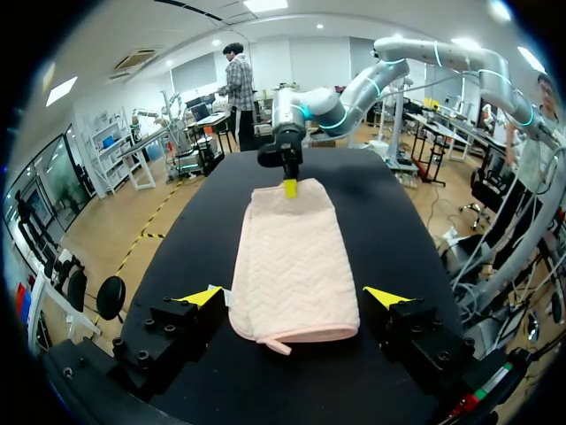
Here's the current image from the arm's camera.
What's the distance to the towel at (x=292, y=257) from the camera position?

About 31.9 cm.

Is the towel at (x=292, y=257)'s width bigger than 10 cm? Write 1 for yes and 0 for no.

1

